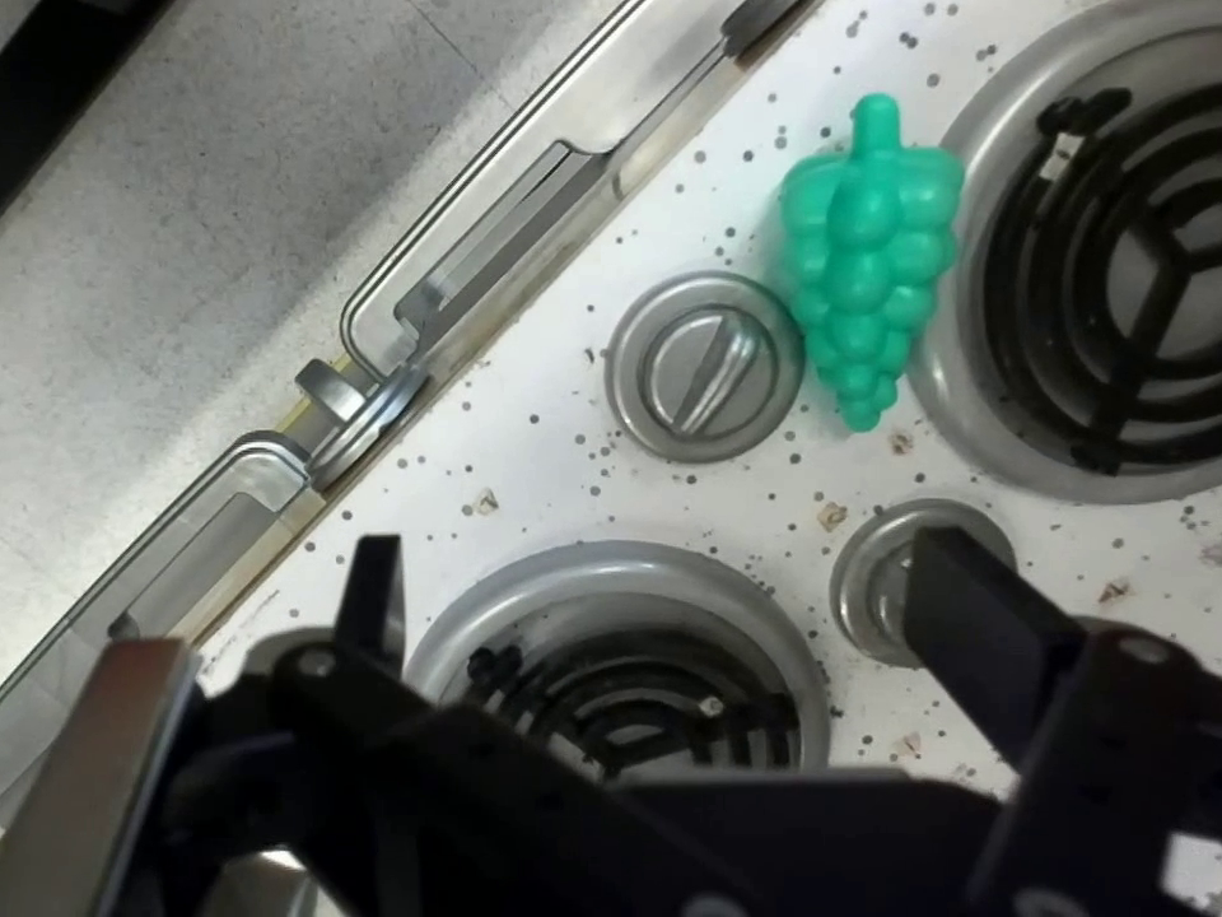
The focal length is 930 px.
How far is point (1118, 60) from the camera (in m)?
0.217
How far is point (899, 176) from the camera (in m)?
0.210
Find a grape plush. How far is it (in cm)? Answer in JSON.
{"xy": [862, 260], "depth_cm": 21.5}
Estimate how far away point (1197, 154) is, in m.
0.218
